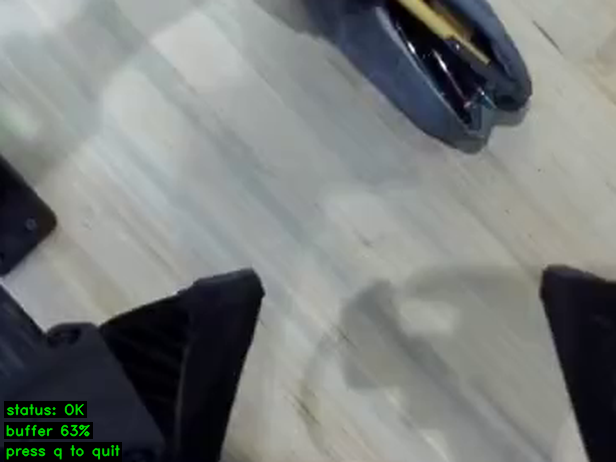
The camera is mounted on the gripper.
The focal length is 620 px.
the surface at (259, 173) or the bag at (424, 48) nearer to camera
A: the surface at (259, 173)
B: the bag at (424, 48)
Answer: B
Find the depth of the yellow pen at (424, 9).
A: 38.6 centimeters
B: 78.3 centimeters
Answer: A
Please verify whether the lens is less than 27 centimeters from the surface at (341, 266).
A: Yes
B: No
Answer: B
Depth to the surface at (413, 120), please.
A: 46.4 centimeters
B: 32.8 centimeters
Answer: A
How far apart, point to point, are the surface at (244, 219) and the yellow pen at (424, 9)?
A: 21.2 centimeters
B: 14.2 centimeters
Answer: A
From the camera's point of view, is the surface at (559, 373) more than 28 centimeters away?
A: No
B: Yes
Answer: B
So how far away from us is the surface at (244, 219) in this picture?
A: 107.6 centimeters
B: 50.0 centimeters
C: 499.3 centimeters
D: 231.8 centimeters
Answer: B
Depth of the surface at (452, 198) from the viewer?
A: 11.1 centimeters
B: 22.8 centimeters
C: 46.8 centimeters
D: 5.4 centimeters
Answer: C
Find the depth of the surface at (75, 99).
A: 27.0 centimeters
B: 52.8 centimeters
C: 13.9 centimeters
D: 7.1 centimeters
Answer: B
